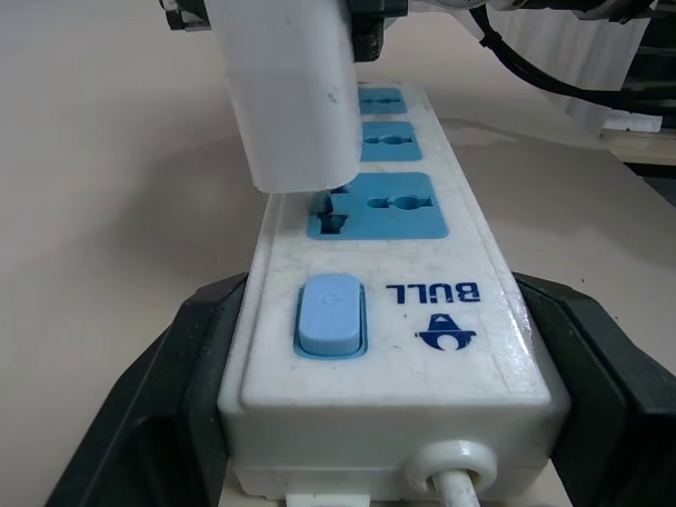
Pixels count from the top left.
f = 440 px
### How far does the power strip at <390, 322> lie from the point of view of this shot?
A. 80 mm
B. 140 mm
A. 80 mm

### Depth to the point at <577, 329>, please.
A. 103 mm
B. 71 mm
B. 71 mm

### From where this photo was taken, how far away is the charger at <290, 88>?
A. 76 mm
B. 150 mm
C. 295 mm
A. 76 mm

